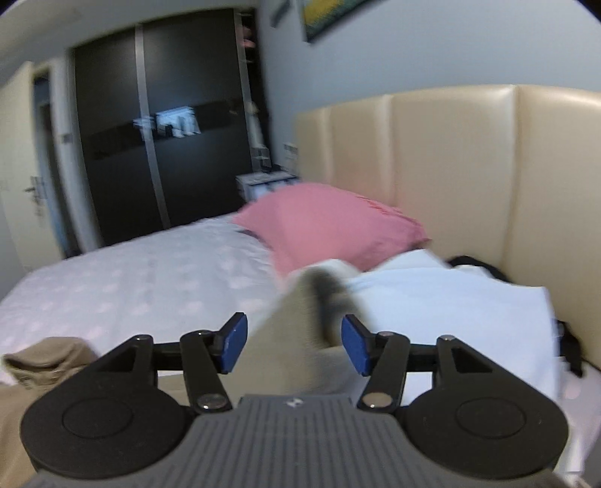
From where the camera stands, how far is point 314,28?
1.134m

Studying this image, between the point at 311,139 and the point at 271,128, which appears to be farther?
the point at 271,128

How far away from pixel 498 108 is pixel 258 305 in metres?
0.789

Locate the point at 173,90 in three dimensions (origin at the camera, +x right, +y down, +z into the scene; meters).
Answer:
(-1.005, -1.347, 1.874)

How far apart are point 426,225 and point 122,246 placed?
1439 millimetres

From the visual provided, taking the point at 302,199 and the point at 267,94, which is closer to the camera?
the point at 302,199

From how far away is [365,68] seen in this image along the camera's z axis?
3.207ft

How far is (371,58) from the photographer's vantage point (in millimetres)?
920

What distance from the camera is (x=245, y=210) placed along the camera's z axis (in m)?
1.197

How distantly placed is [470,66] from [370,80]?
0.503 meters

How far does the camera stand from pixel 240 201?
238.5 cm

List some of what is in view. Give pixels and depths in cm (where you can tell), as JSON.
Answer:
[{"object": "dark wardrobe", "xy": [169, 131], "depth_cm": 200.0}, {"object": "cream headboard", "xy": [450, 169], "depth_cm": 65.4}, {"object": "white folded cloth", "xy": [450, 300]}]

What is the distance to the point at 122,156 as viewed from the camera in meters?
1.936

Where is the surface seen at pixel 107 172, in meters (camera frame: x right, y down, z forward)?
(-1.597, -0.696, 1.936)

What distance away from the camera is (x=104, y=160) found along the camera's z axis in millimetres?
1889

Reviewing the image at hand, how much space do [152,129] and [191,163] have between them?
1.492ft

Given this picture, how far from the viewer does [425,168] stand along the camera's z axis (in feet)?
2.445

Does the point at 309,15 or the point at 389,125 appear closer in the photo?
the point at 389,125
